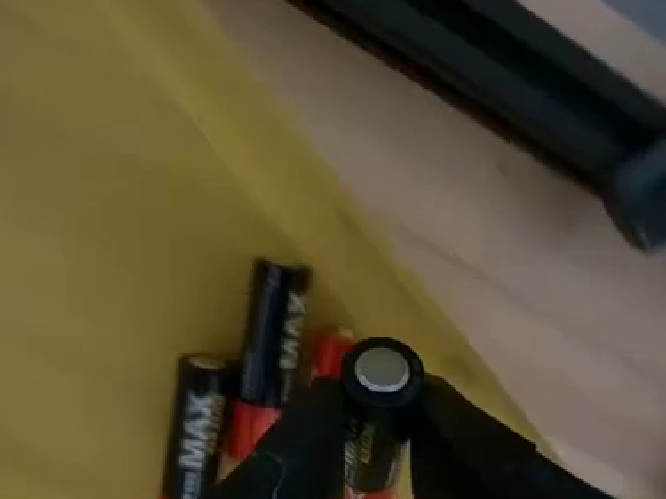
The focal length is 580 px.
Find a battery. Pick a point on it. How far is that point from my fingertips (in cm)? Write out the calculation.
Where the fingertips would meet: pixel (372, 404), depth ≈ 10.9 cm
Battery: pixel (206, 379), depth ≈ 13.8 cm
Forward = object depth - fingertip depth = 13.8 - 10.9 = 2.9 cm
Right of the fingertips ≈ -3.7 cm
Down from the fingertips ≈ -0.1 cm
Distance = sqrt(forward^2 + right^2 + down^2) = sqrt(2.9^2 + (-3.7)^2 + (-0.1)^2) = 4.7 cm
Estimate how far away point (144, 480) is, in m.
0.154
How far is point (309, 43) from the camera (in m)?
0.141
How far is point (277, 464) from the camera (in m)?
0.070
